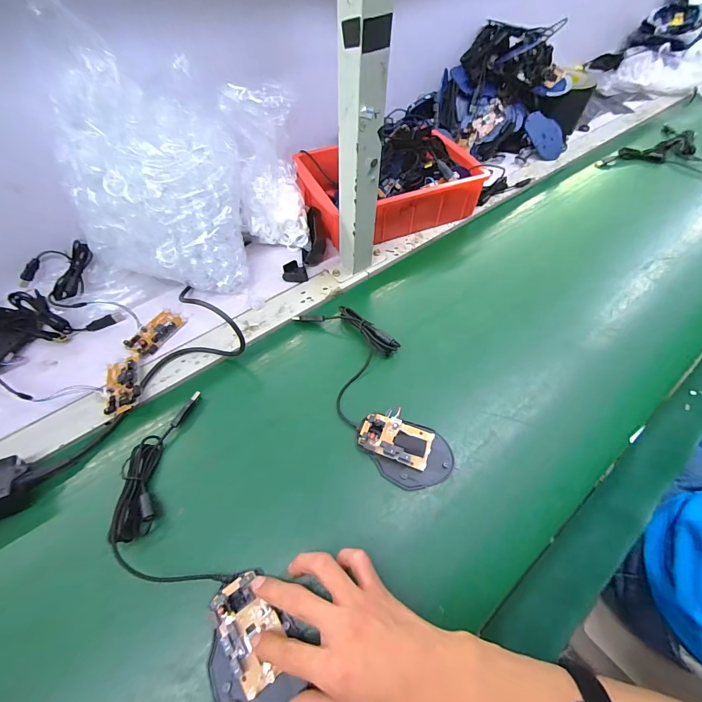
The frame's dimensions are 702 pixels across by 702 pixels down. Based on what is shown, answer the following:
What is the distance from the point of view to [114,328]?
20.12 inches

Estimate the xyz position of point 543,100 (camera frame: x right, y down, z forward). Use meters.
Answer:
(0.428, -0.558, 0.772)

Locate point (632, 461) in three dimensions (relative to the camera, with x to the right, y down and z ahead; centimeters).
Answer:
(31.7, 12.4, 39.0)

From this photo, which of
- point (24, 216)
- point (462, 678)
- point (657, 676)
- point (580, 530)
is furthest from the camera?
point (24, 216)

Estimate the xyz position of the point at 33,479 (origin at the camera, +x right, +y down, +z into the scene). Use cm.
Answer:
(-35.3, 14.2, 38.5)

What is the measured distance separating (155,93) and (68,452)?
17.01 inches

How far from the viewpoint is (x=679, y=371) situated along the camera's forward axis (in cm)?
45.9

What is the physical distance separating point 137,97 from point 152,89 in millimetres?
25

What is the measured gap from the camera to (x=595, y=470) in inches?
15.23

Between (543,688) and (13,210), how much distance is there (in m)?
1.227

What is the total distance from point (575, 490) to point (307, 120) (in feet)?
2.205

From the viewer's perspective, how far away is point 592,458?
0.393 meters

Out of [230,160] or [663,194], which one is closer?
[230,160]

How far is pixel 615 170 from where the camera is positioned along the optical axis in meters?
0.760

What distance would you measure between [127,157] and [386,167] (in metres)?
0.402

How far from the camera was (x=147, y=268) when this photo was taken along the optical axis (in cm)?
50.6

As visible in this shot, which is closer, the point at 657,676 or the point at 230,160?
the point at 230,160

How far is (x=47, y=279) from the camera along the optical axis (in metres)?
0.539

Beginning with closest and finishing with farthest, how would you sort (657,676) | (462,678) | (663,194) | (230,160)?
(462,678)
(230,160)
(657,676)
(663,194)

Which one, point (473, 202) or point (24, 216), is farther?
point (24, 216)

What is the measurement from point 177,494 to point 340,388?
216 mm

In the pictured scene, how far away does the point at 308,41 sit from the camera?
53.0cm

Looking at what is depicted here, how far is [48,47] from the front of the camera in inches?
14.52
